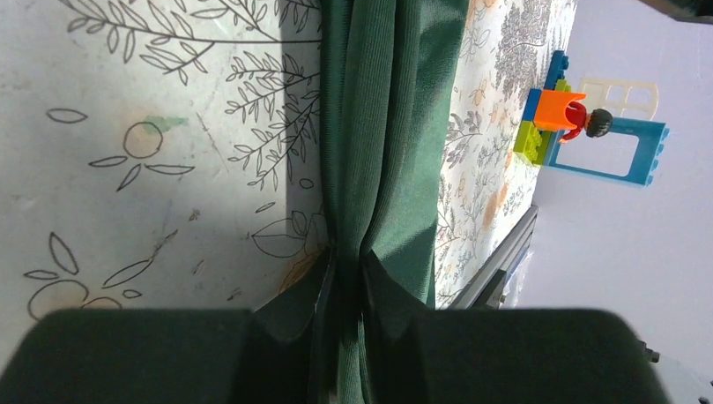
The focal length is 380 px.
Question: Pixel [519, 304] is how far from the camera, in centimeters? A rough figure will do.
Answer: 71 cm

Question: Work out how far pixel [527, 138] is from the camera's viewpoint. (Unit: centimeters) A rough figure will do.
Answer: 37 cm

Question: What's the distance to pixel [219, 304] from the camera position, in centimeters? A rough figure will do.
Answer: 11 cm

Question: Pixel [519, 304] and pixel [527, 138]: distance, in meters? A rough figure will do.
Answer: 0.45 m

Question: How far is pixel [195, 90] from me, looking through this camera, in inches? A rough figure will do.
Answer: 3 in

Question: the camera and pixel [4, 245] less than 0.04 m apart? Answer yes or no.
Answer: no

